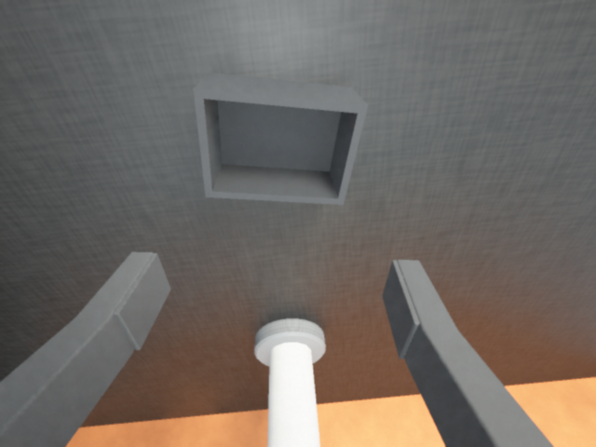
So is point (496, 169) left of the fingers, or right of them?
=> Right for point (496, 169).
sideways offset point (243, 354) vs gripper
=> I'd say 7.0 centimeters to the left.
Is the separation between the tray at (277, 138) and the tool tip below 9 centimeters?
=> No.
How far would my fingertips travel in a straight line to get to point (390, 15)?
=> Around 16.1 centimeters to point (390, 15).
